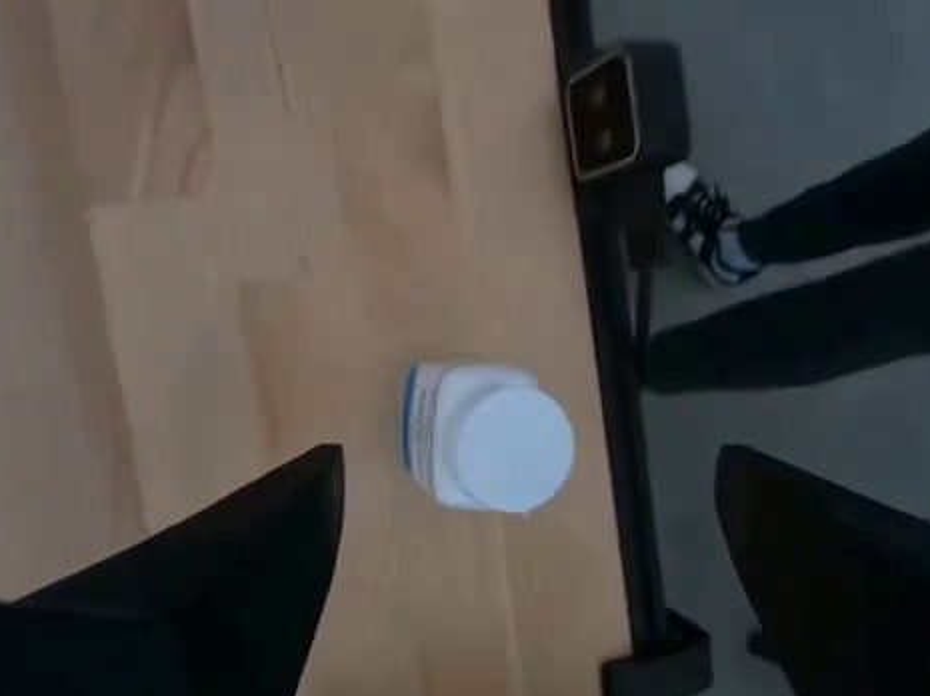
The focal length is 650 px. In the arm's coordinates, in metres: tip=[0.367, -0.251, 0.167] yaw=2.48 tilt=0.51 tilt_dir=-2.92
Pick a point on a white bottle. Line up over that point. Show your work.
White bottle: pixel (485, 435)
Going straight down, the gripper lands at: (367, 429)
Gap right in the picture ≈ 0.022 m
Gap up in the picture ≈ 0.002 m
Picture right, in the arm's axes = (cos(yaw), sin(yaw)) = (cos(2.48), sin(2.48)) = (-0.789, 0.614)
Picture up, in the arm's axes = (-sin(yaw), cos(yaw)) = (-0.614, -0.789)
Move = gap right · picture right + gap up · picture up = 0.022 · (-0.789, 0.614) + 0.002 · (-0.614, -0.789) = (-0.019, 0.012) m
New position = tip + move = (0.367, -0.251) + (-0.019, 0.012) = (0.348, -0.239) m
Distance to move = √((-0.019)² + 0.012²) = 0.022 m
Already lined up (within 0.02 m)? 0.022 ≥ 0.02, so no
